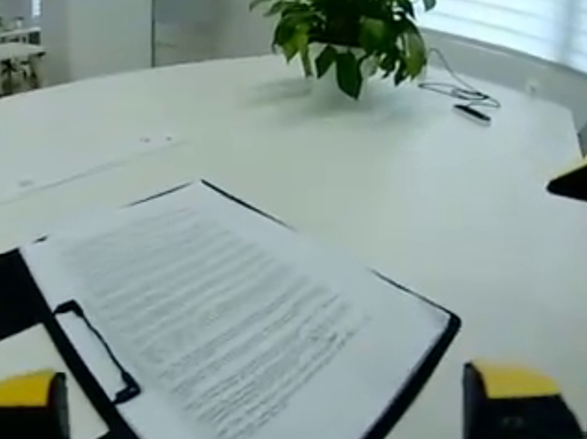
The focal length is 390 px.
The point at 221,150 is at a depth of 52.7cm.
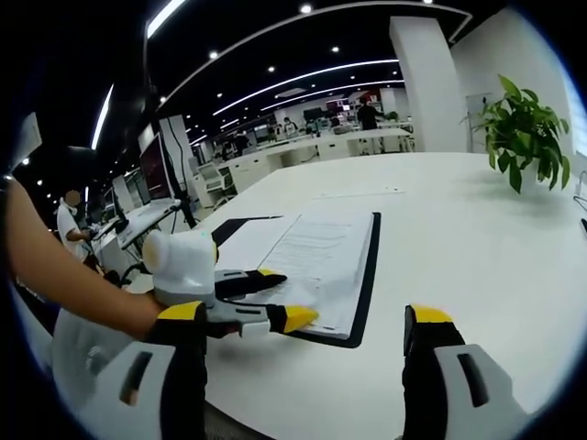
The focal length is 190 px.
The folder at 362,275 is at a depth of 26.5cm.
